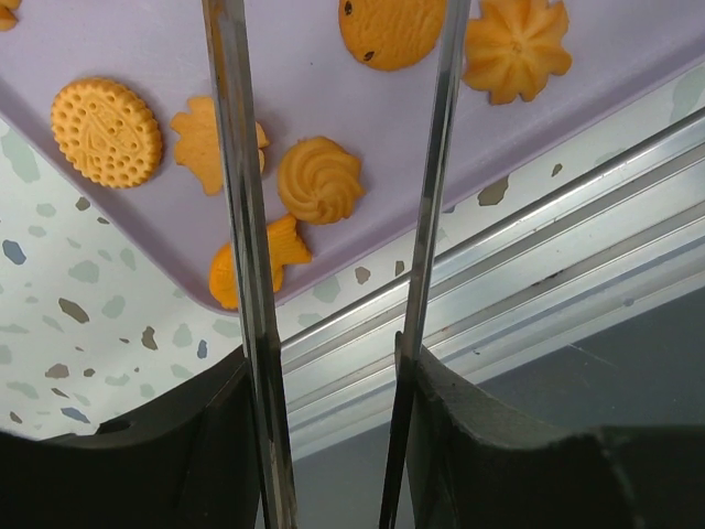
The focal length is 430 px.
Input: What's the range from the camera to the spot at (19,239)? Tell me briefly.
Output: The spot at (19,239) sits 0.237 meters from the camera.
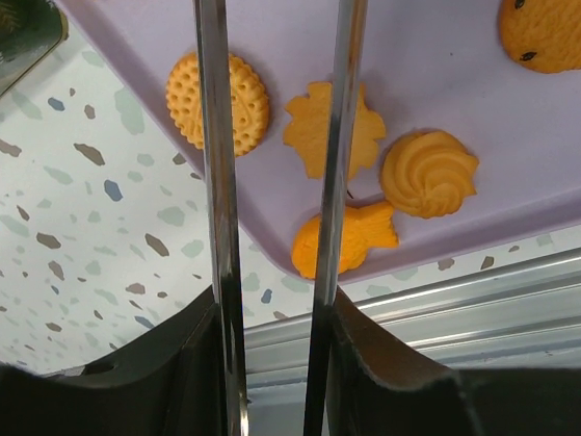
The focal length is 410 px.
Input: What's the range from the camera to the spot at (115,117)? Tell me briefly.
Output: The spot at (115,117) sits 0.215 meters from the camera.
